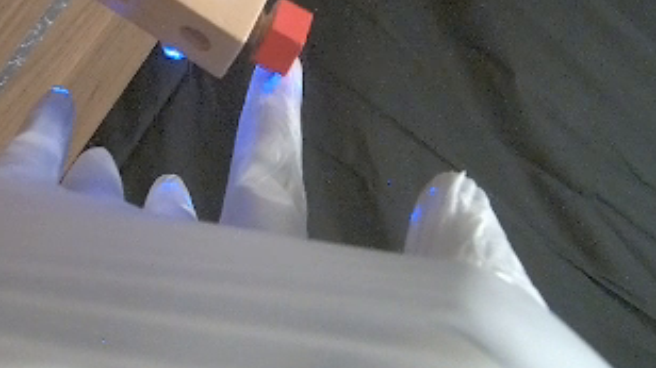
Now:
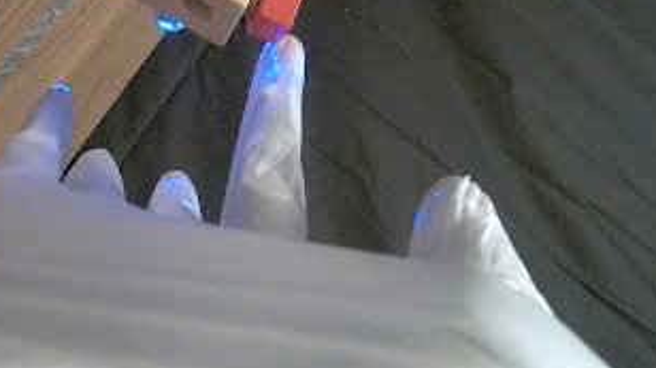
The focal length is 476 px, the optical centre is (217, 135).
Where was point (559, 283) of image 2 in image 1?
[565, 277]
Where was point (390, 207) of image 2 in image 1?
[392, 204]
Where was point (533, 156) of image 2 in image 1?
[537, 149]
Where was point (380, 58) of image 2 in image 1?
[380, 54]
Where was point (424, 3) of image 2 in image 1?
out of view
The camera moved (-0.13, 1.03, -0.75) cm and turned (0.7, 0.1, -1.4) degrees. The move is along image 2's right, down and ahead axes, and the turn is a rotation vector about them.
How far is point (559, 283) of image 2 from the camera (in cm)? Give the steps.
Same point in image 1: (565, 277)
Lens distortion: small, but non-square pixels can throw off triangulation
Estimated depth ≈ 63.5 cm
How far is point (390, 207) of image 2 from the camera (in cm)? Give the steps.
Same point in image 1: (392, 204)
Lens distortion: small
Corrected for the turn = (392, 204) rotated by (-0.7, -0.1, 1.4) degrees = (390, 214)
Parallax in y = 214 − 207 = 7 px, too small to triangulate
Estimated depth ≈ 62.7 cm
